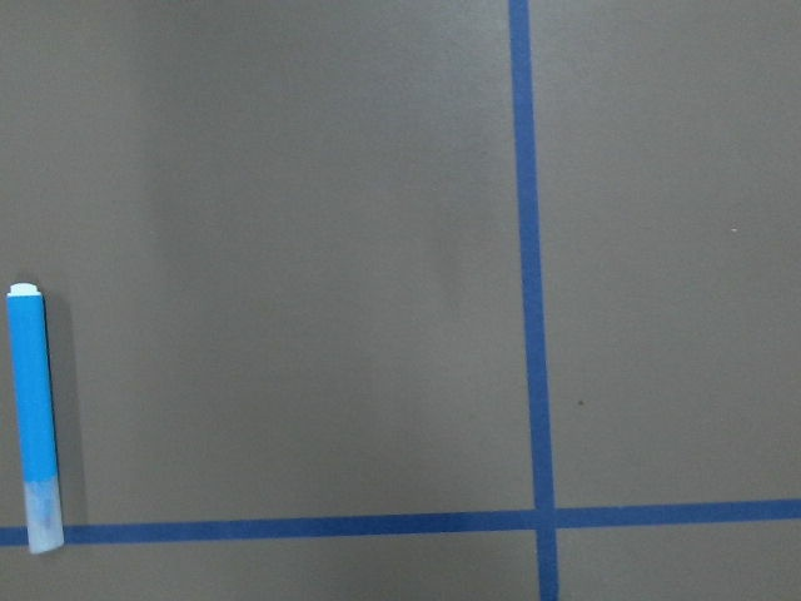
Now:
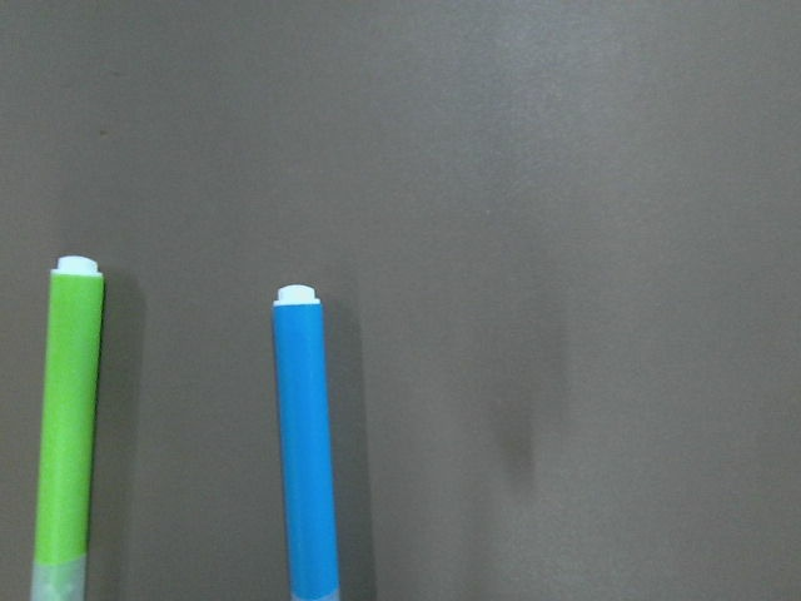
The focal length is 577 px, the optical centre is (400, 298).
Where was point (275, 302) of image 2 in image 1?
[9, 294]
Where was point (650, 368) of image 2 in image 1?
[253, 331]
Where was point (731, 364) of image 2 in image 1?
[305, 328]
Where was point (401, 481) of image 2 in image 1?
[96, 406]
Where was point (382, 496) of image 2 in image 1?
[84, 415]
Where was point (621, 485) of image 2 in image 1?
[235, 406]
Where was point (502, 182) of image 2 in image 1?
[157, 211]
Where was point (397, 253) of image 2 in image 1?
[91, 259]
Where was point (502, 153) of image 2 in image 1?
[157, 192]
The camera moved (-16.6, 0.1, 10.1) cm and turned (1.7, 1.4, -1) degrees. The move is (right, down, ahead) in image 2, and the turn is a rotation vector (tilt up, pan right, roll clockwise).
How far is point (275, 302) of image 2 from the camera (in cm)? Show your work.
Match in image 1: (9, 294)
Lens distortion: small
With the camera's turn undone = (9, 294) rotated by (-1.7, -1.4, 1) degrees = (-12, 304)
Disparity in x = -12 - 275 = -287 px
Pixels from centre = -12 - 400 = -412 px
Depth = (focal length * move right - pixels from centre * move ahead) / disparity = (577 * (-16.6) - (-412) * 10.1) / (-287) = (-9578.2 - (-4161.2)) / (-287) = -5417 / (-287) = 18.9 cm
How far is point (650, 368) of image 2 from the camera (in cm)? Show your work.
Match in image 1: (253, 331)
Lens distortion: small
With the camera's turn undone = (253, 331) rotated by (-1.7, -1.4, 1) degrees = (237, 346)
Disparity in x = 237 - 650 = -413 px
Pixels from centre = 237 - 400 = -163 px
Depth = (focal length * move right - pixels from centre * move ahead) / disparity = (577 * (-16.6) - (-163) * 10.1) / (-413) = (-9578.2 - (-1646.3)) / (-413) = -7931.9 / (-413) = 19.2 cm
